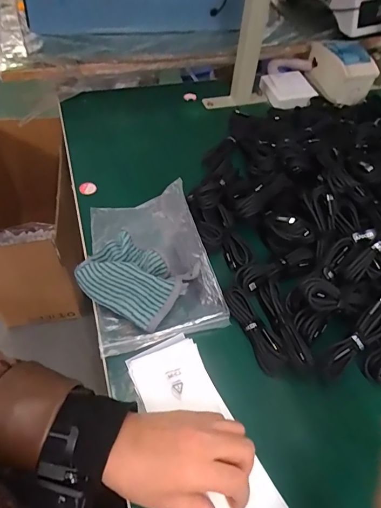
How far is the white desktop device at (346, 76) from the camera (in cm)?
72.5
